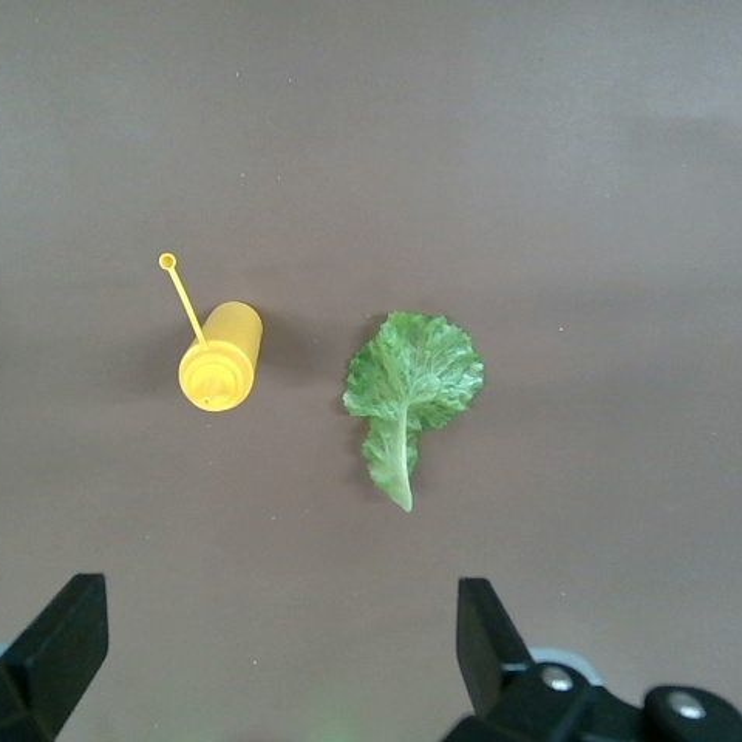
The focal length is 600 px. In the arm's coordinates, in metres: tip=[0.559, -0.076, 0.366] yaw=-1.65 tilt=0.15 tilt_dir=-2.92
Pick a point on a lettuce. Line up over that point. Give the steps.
Lettuce: at (418, 374)
Going straight down, the gripper lands at: (289, 332)
Error right in the image ≈ 0.109 m
Error up in the image ≈ -0.035 m
Image right, in the arm's axes = (cos(yaw), sin(yaw)) = (cos(-1.65), sin(-1.65)) = (-0.079, -0.997)
Image up, in the arm's axes = (-sin(yaw), cos(yaw)) = (0.997, -0.079)
Move = error right × image right + error up × image up = 0.109 × (-0.079, -0.997) + (-0.035) × (0.997, -0.079) = (-0.044, -0.106) m
Goal = tip + move = (0.559, -0.076) + (-0.044, -0.106) = (0.515, -0.182) m
Distance to move = √((-0.044)² + (-0.106)²) = 0.115 m
Lined up already (within 0.02 m)? 0.115 ≥ 0.02, so no
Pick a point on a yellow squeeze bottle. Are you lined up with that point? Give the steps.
Yellow squeeze bottle: at (218, 364)
Going straight down, the gripper lands at: (289, 332)
Error right in the image ≈ -0.042 m
Error up in the image ≈ 0.011 m (measured in the arm's xy plane; from this camera angle, the point appears below the landing spot)
Image right, in the arm's axes = (cos(yaw), sin(yaw)) = (cos(-1.65), sin(-1.65)) = (-0.079, -0.997)
Image up, in the arm's axes = (-sin(yaw), cos(yaw)) = (0.997, -0.079)
Move = error right × image right + error up × image up = -0.042 × (-0.079, -0.997) + 0.011 × (0.997, -0.079) = (0.014, 0.041) m
Goal = tip + move = (0.559, -0.076) + (0.014, 0.041) = (0.573, -0.035) m
Distance to move = √(0.014² + 0.041²) = 0.043 m
Lined up (within 0.02 m)? 0.043 ≥ 0.02, so no
